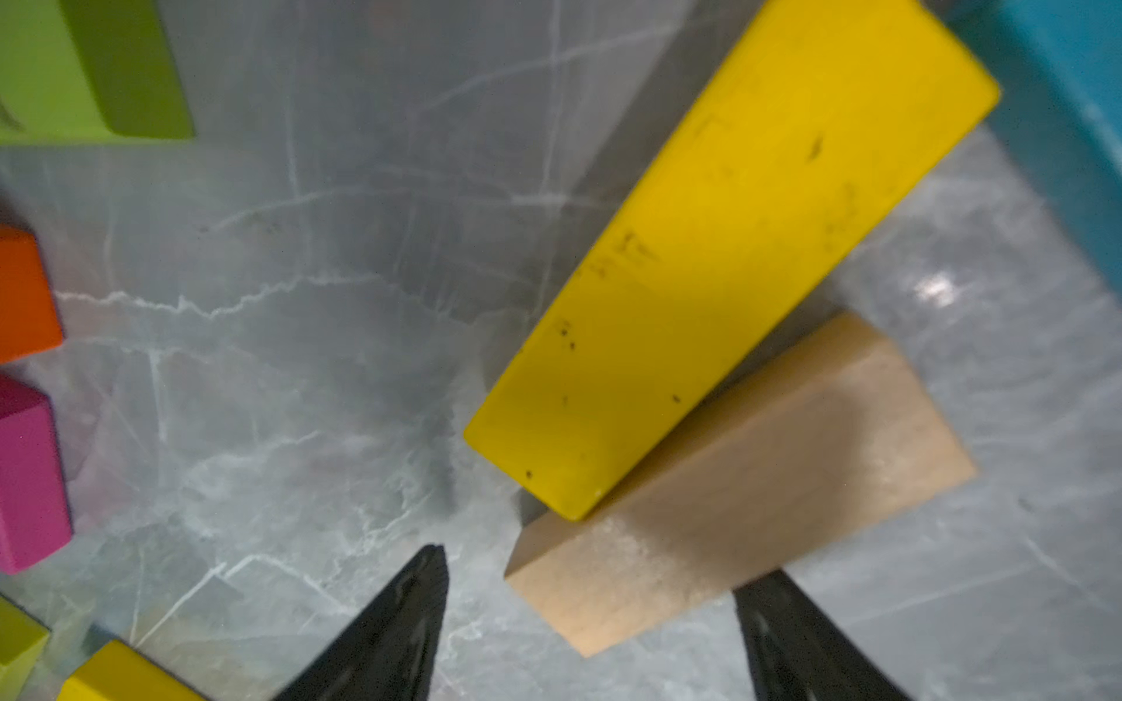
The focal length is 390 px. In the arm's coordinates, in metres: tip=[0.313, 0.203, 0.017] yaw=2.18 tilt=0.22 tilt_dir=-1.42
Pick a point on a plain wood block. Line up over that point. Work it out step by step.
Plain wood block: pixel (824, 446)
Spot straight below the gripper: (574, 568)
Error right in the picture ≈ 0.045 m
Error up in the picture ≈ 0.042 m
Picture right, in the arm's axes = (cos(yaw), sin(yaw)) = (cos(2.18), sin(2.18)) = (-0.572, 0.820)
Picture up, in the arm's axes = (-sin(yaw), cos(yaw)) = (-0.820, -0.572)
Move = error right * picture right + error up * picture up = 0.045 * (-0.572, 0.820) + 0.042 * (-0.820, -0.572) = (-0.060, 0.013) m
Target = tip + move = (0.313, 0.203) + (-0.060, 0.013) = (0.253, 0.216) m
Distance to move = sqrt((-0.060)^2 + 0.013^2) = 0.061 m
Already lined up (within 0.02 m)? 0.061 >= 0.02, so no
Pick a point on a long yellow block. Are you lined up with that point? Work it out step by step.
Long yellow block: pixel (847, 91)
Spot straight below the gripper: (574, 568)
Error right in the picture ≈ 0.037 m
Error up in the picture ≈ 0.093 m
Picture right, in the arm's axes = (cos(yaw), sin(yaw)) = (cos(2.18), sin(2.18)) = (-0.572, 0.820)
Picture up, in the arm's axes = (-sin(yaw), cos(yaw)) = (-0.820, -0.572)
Move = error right * picture right + error up * picture up = 0.037 * (-0.572, 0.820) + 0.093 * (-0.820, -0.572) = (-0.097, -0.023) m
Target = tip + move = (0.313, 0.203) + (-0.097, -0.023) = (0.216, 0.180) m
Distance to move = sqrt((-0.097)^2 + (-0.023)^2) = 0.100 m
Lined up (within 0.02 m)? 0.100 >= 0.02, so no
